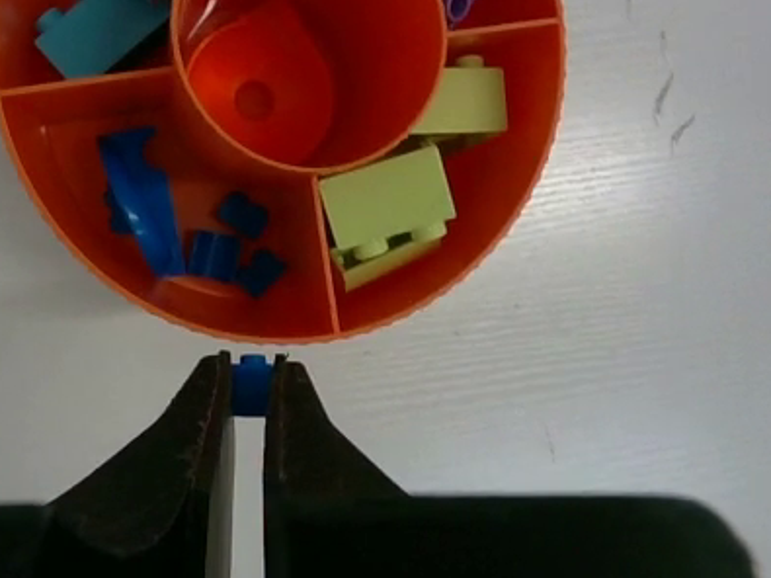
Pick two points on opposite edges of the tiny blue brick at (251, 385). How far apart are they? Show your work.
True size ≈ 1.2 cm
Edge pixels: (250, 417), (253, 355)
Size in the image = √((253 - 250)² + (417 - 355)²) = 62 px
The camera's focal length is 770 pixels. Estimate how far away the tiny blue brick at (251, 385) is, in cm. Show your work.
Distance = focal length × true size / size in the image = 770 × 1.2 / 62 = 14.9 cm
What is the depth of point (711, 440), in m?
0.33
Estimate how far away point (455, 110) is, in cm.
22.2
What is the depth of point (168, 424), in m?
0.11
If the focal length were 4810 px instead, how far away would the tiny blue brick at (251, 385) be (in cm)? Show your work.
Distance = focal length × true size / size in the image = 4810 × 1.2 / 62 = 93.1 cm
